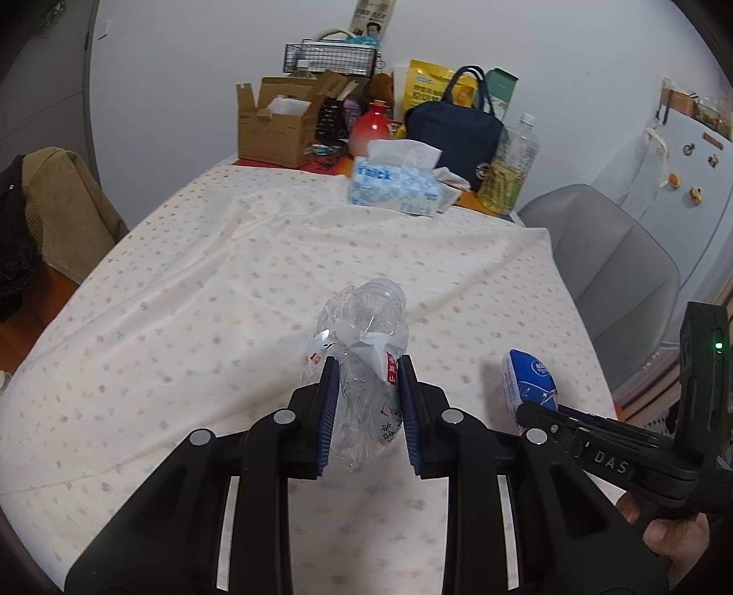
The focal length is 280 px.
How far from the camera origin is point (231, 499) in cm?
12.0

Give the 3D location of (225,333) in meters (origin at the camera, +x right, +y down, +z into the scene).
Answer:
(-0.121, 0.034, 0.219)

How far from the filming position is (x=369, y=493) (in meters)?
0.155

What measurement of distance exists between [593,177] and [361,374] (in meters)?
1.256

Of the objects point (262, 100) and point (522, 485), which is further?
point (262, 100)

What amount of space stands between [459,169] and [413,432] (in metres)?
0.616

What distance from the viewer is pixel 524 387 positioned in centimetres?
17.6

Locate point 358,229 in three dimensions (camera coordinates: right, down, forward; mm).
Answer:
(-10, -81, 350)

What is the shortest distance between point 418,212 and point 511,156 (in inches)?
10.36

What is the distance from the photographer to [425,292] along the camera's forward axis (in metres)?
0.296

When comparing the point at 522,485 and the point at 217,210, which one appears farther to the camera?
the point at 217,210

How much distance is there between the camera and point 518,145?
0.444 meters

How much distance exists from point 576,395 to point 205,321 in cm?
39.1

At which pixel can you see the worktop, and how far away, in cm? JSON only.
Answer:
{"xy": [183, 330], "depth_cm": 21.0}

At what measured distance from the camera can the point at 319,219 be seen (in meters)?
0.342

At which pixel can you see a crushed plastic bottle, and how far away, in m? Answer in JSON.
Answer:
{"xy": [362, 362], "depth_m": 0.115}

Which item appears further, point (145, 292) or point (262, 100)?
point (262, 100)

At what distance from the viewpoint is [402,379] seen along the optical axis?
10.8cm

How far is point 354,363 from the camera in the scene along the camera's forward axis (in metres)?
0.116
